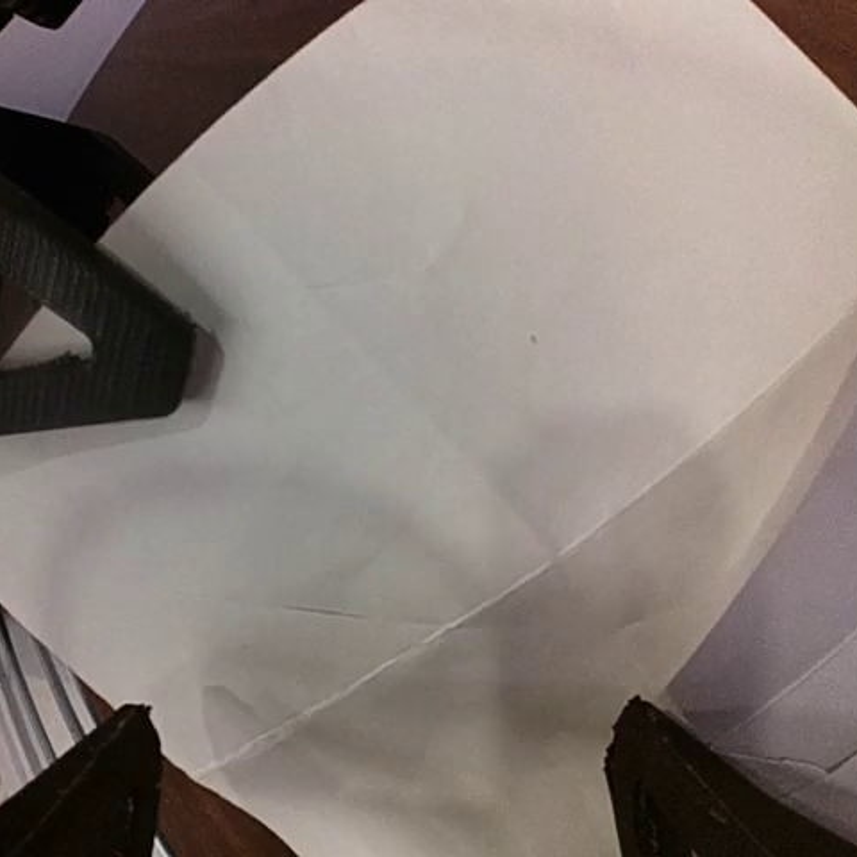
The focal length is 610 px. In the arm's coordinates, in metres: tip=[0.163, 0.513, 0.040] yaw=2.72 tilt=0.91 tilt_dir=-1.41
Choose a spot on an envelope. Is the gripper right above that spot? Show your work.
Envelope: pixel (611, 436)
Going straight down, the gripper lands at: (452, 727)
Gap right in the picture ≈ 0.037 m
Gap up in the picture ≈ 0.053 m
Picture right, in the arm's axes = (cos(yaw), sin(yaw)) = (cos(2.72), sin(2.72)) = (-0.912, 0.409)
Picture up, in the arm's axes = (-sin(yaw), cos(yaw)) = (-0.409, -0.912)
Move = gap right · picture right + gap up · picture up = 0.037 · (-0.912, 0.409) + 0.053 · (-0.409, -0.912) = (-0.055, -0.033) m
New position = tip + move = (0.163, 0.513) + (-0.055, -0.033) = (0.108, 0.480) m
Distance to move = √((-0.055)² + (-0.033)²) = 0.064 m
Lined up (within 0.02 m)? 0.064 ≥ 0.02, so no
